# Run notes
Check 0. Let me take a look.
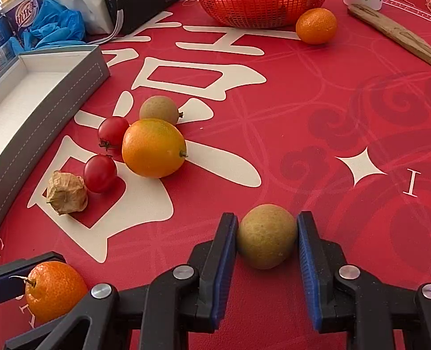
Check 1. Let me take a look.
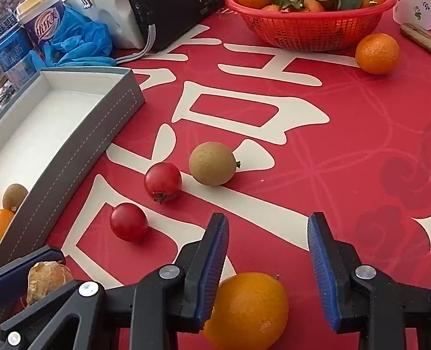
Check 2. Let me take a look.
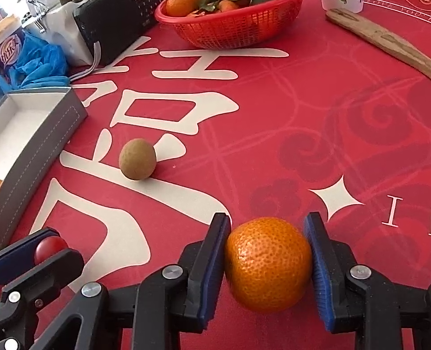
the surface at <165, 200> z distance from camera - 17.0 centimeters
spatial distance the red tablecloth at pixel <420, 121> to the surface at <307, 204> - 10.2 centimeters
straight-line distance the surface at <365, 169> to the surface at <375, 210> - 2.7 centimeters
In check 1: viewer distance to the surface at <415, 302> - 6.1 centimeters
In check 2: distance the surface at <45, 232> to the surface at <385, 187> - 20.1 centimeters
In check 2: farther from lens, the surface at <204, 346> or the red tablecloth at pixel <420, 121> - the red tablecloth at pixel <420, 121>
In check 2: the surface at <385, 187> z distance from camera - 13.0 centimeters
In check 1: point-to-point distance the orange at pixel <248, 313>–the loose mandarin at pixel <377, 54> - 19.3 centimeters
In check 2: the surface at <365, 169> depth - 14.0 centimeters
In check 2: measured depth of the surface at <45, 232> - 14.3 centimeters
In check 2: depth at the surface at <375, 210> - 12.5 centimeters
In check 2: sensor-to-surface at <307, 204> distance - 14.1 centimeters
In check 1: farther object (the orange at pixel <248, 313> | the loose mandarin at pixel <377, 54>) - the loose mandarin
